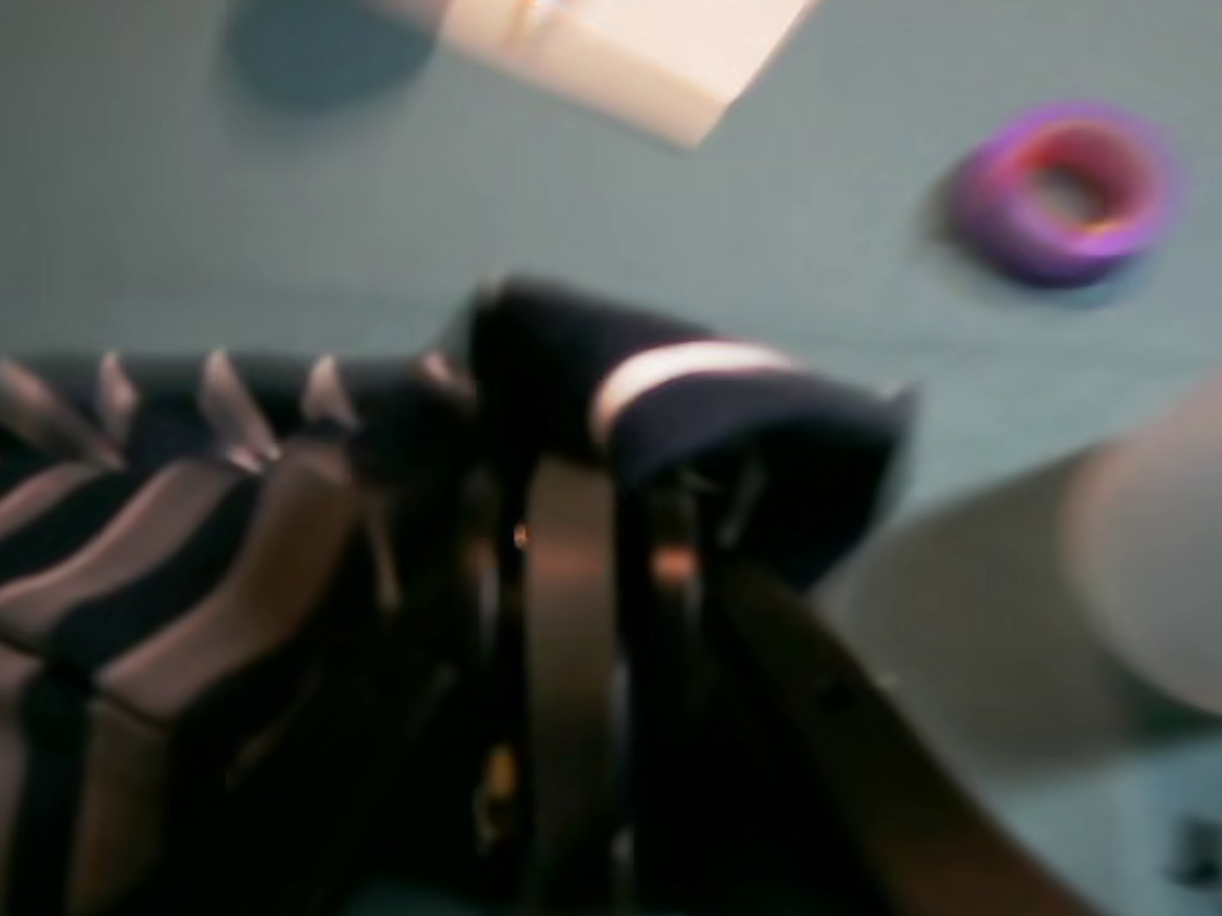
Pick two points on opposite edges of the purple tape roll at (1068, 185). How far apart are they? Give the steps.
Physical size ≈ 5.1 cm
Edge pixels: (1018, 121), (1117, 269)
Size in the image = sqrt((1117 - 1018)^2 + (269 - 121)^2) = 178 px
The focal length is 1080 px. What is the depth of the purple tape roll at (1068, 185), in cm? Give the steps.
Distance = focal length * physical size / size in the image = 1080 * 5.1 / 178 = 30.9 cm
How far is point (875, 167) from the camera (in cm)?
31.4
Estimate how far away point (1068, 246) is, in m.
0.288
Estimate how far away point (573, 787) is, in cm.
9.7
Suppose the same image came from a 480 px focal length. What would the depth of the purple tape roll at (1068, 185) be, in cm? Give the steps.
Distance = focal length * physical size / size in the image = 480 * 5.1 / 178 = 13.8 cm
